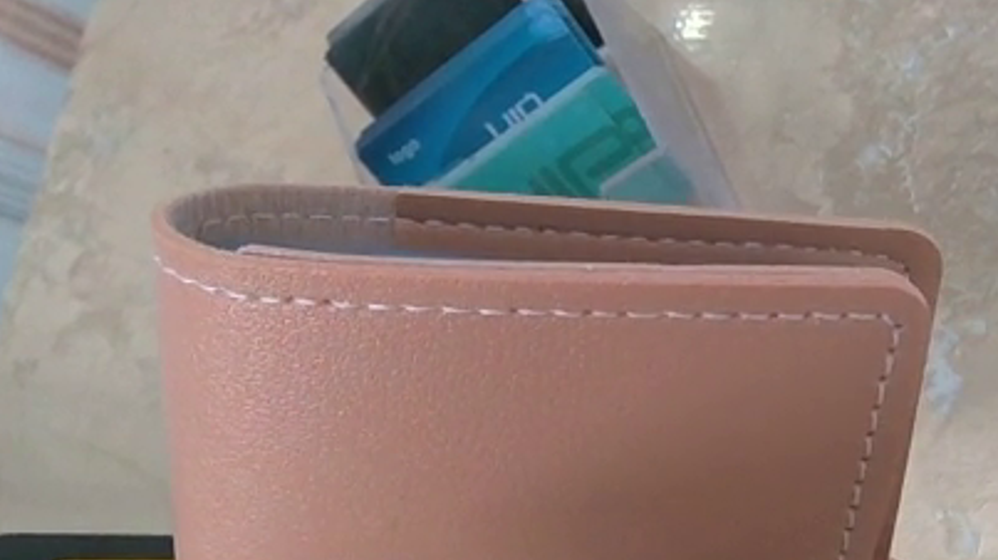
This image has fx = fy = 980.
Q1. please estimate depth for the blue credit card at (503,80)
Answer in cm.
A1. 31.5 centimetres

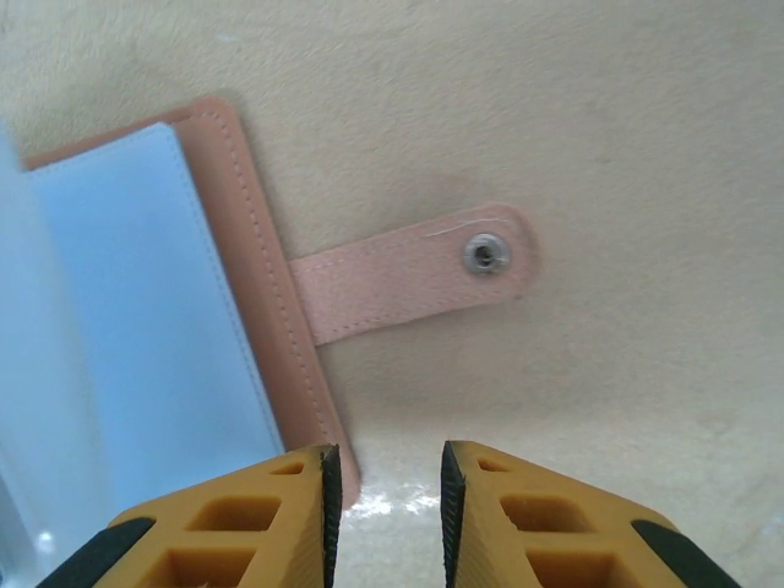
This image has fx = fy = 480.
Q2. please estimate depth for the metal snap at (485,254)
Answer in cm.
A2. 11.5 centimetres

